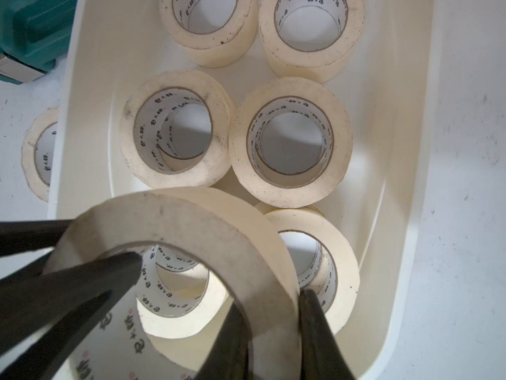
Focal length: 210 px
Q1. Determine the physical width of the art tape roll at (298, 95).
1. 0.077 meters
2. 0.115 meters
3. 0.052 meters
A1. 2

